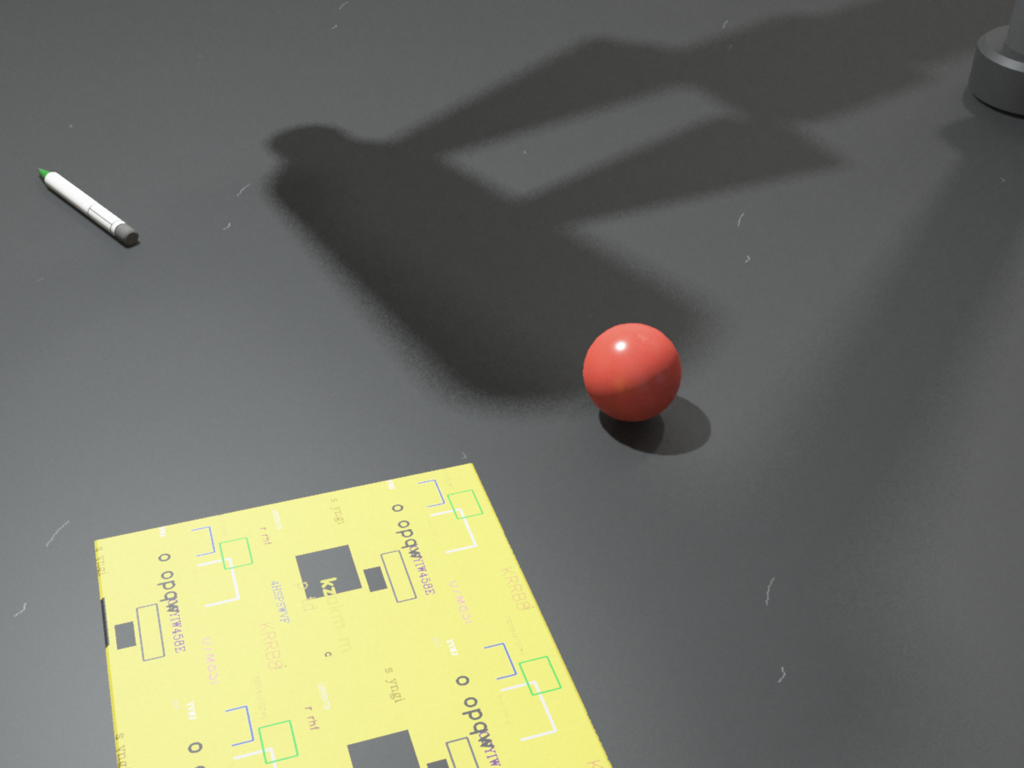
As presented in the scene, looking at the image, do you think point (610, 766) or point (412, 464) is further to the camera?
point (412, 464)

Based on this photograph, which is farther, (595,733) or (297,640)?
(297,640)

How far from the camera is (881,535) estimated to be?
516 millimetres

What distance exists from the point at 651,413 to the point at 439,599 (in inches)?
8.75

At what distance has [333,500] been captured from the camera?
38.3 cm

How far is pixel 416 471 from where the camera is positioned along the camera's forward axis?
1.784 ft

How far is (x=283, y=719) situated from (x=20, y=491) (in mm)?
259

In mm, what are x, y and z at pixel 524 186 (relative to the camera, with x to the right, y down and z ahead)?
(7, -113, 739)

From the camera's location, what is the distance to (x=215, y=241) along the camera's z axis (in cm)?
68.8

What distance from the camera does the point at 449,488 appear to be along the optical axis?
0.388 metres

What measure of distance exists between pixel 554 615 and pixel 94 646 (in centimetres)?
16.7

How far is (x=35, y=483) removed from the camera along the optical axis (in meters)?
0.535

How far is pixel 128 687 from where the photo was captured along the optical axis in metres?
0.328

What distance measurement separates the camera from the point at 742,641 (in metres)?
0.472

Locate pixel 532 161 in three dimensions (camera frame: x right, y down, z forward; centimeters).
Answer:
(1.2, -13.1, 76.3)

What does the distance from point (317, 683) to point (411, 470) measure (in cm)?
21.8

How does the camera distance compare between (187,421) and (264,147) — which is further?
(264,147)
